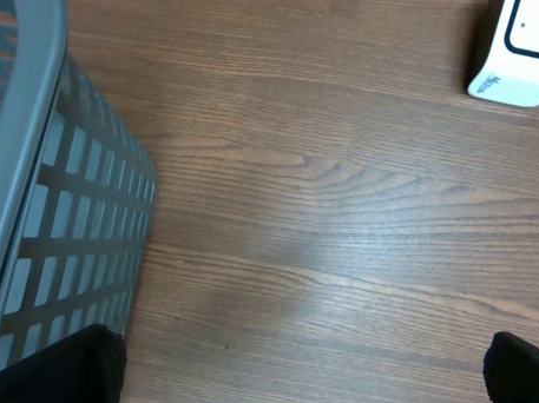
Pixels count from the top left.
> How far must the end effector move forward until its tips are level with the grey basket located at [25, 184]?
5.9 centimeters
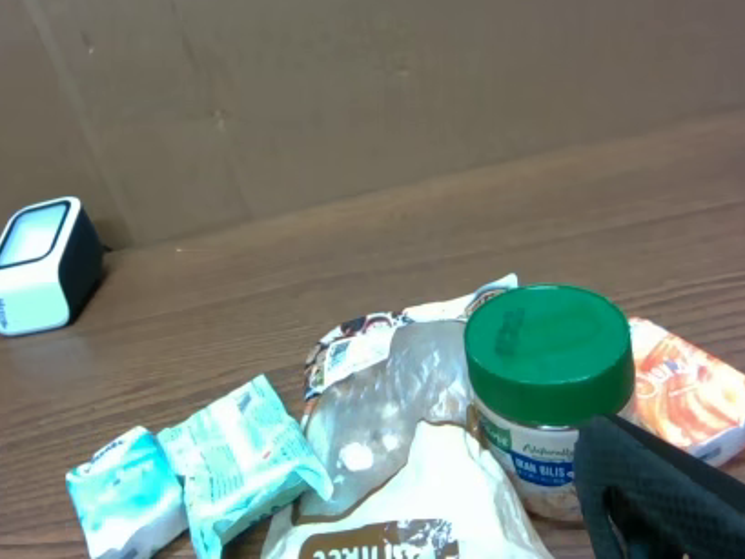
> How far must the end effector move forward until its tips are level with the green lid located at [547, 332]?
13.2 centimeters
